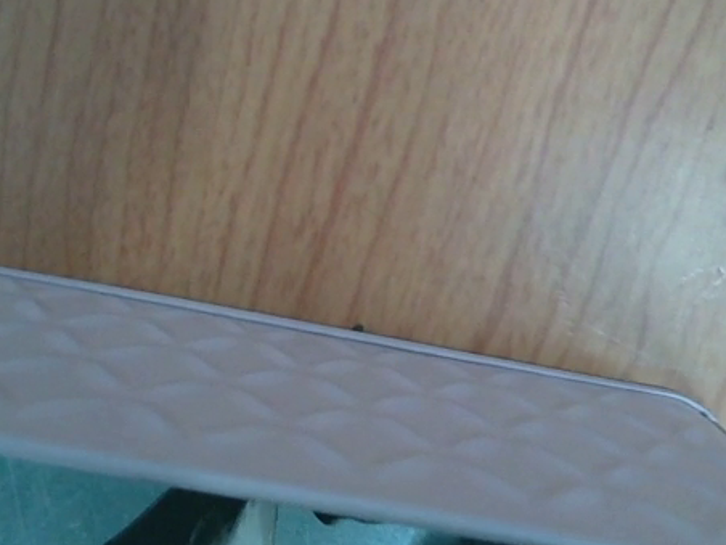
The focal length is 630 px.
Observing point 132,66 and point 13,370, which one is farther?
point 132,66

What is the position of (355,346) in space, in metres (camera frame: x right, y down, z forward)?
(-0.001, 0.012, 0.100)

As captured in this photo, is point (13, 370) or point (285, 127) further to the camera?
point (285, 127)

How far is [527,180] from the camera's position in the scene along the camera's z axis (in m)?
0.100

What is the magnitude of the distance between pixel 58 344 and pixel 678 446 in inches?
3.25

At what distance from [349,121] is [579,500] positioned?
63 mm

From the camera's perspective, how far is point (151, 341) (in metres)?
0.086

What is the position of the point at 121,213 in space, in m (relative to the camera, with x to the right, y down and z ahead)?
(-0.039, -0.010, 0.102)

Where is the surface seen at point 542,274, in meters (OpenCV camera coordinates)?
(0.029, 0.000, 0.103)

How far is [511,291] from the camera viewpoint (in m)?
0.104

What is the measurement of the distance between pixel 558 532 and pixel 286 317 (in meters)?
0.056

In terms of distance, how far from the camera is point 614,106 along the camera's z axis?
0.320 ft

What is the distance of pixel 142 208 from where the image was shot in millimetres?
102

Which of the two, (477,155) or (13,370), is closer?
(13,370)

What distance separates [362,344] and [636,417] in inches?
1.68

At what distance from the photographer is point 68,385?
0.230 feet

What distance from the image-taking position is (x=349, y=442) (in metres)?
0.069

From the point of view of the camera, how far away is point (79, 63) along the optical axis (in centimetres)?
9.7

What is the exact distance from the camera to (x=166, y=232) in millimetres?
103

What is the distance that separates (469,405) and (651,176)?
0.049 metres

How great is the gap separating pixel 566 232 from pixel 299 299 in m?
0.045
